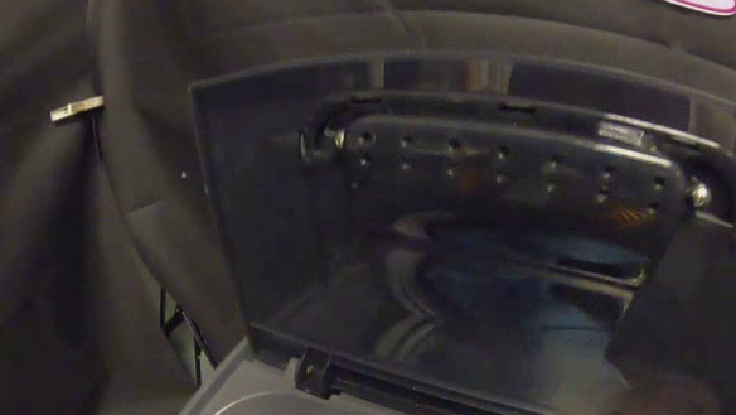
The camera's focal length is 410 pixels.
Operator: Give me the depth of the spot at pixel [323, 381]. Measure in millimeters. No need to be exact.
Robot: About 252mm
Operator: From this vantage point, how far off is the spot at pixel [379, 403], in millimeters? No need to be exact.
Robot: About 237mm
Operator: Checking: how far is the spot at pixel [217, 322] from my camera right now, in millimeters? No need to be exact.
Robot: About 904mm
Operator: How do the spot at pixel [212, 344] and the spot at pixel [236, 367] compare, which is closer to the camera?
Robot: The spot at pixel [236, 367]
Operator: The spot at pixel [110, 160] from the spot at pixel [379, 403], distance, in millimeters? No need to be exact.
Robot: About 771mm
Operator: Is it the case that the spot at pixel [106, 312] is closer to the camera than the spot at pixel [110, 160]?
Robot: No
